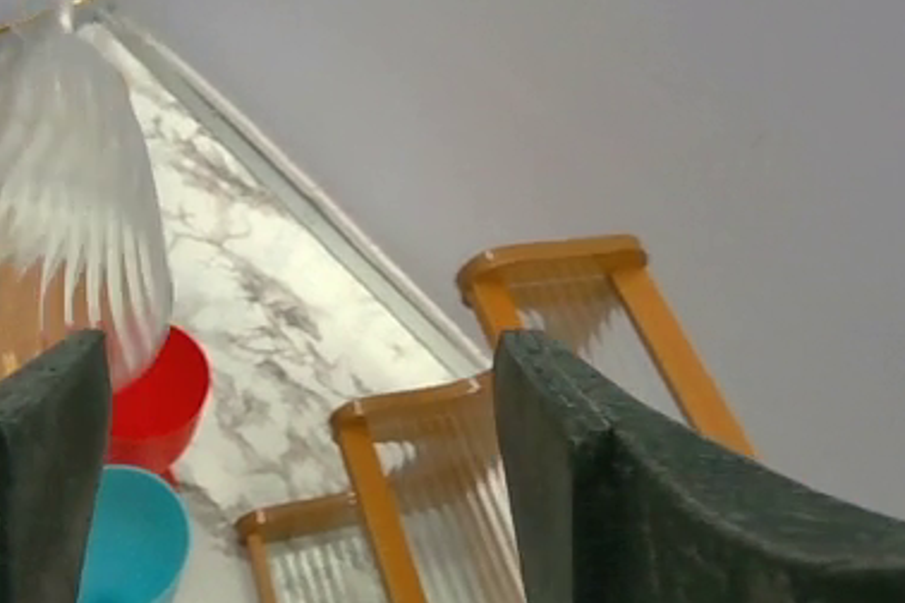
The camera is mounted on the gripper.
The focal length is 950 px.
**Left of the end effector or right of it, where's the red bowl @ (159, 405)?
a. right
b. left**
b

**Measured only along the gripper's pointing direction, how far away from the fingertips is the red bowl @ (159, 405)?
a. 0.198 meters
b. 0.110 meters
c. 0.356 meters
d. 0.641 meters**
a

